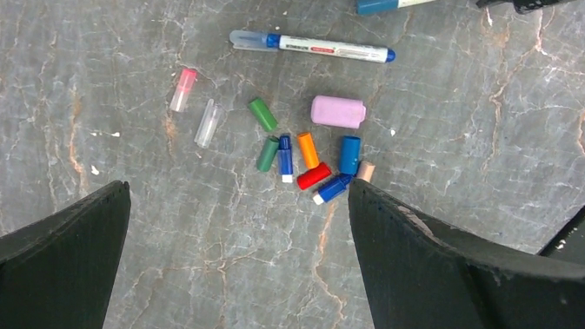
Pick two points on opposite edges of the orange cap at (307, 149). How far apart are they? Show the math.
Physical span ≈ 3.1 cm
Endpoints: (302, 133), (313, 166)
Span in pixels = sqrt((313 - 302)^2 + (166 - 133)^2) = 35 px
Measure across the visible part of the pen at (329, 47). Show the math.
Physical span ≈ 13.5 cm
Endpoints: (229, 38), (394, 54)
Span in pixels = sqrt((394 - 229)^2 + (54 - 38)^2) = 166 px
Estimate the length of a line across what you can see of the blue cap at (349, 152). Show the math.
Physical span ≈ 3.3 cm
Endpoints: (347, 175), (352, 136)
Span in pixels = sqrt((352 - 347)^2 + (175 - 136)^2) = 39 px
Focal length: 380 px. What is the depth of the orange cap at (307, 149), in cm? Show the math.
Distance from the camera = focal length * physical span / span in pixels = 380 * 3.1 / 35 = 33.7 cm
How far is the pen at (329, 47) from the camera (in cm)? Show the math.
Distance from the camera = focal length * physical span / span in pixels = 380 * 13.5 / 166 = 30.9 cm
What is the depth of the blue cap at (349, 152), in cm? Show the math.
Distance from the camera = focal length * physical span / span in pixels = 380 * 3.3 / 39 = 32.2 cm
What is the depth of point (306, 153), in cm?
32.7
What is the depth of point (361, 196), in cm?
13.0
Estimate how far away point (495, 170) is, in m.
0.310
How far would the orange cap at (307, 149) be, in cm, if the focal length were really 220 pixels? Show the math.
Distance from the camera = focal length * physical span / span in pixels = 220 * 3.1 / 35 = 19.5 cm
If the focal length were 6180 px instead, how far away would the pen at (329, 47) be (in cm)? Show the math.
Distance from the camera = focal length * physical span / span in pixels = 6180 * 13.5 / 166 = 502.6 cm
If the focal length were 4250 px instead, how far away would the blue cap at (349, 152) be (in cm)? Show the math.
Distance from the camera = focal length * physical span / span in pixels = 4250 * 3.3 / 39 = 359.6 cm
